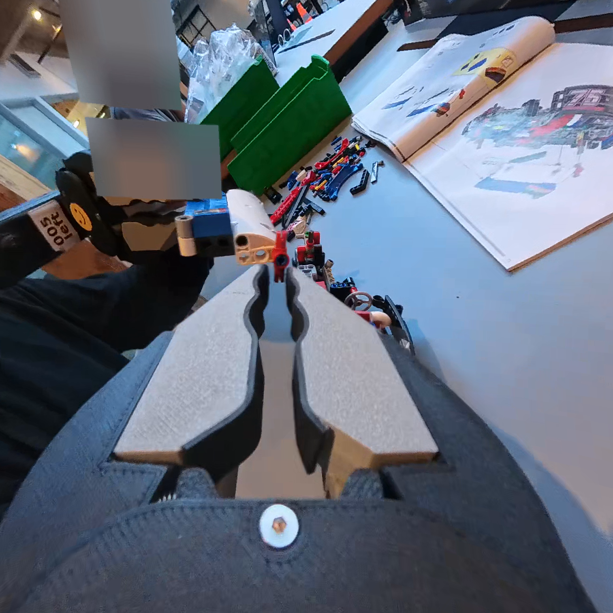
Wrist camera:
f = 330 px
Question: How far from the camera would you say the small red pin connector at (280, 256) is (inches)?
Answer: roughly 5.7 in

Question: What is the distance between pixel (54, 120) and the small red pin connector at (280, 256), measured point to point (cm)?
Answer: roughly 584.7 cm

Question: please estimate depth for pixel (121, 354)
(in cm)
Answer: roughly 45.3 cm

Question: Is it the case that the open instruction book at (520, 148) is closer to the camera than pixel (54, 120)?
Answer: yes

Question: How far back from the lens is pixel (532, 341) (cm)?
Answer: roughly 23.6 cm

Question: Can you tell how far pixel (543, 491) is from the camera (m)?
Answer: roughly 0.191 m

